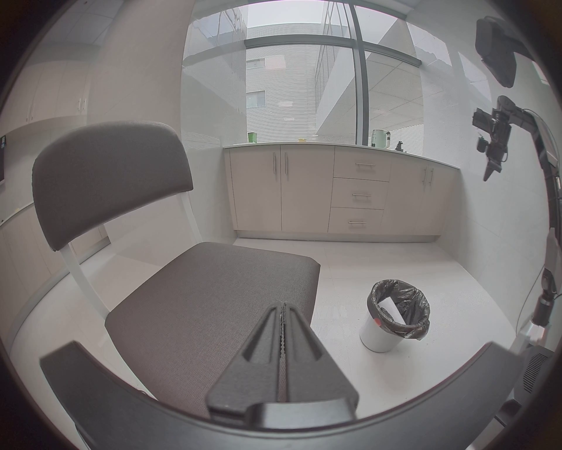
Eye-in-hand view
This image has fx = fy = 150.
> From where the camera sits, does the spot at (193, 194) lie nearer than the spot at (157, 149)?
No
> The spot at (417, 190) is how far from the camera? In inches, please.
38 inches
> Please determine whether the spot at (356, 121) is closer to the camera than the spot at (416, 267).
No
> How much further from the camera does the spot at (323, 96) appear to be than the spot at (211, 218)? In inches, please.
12 inches
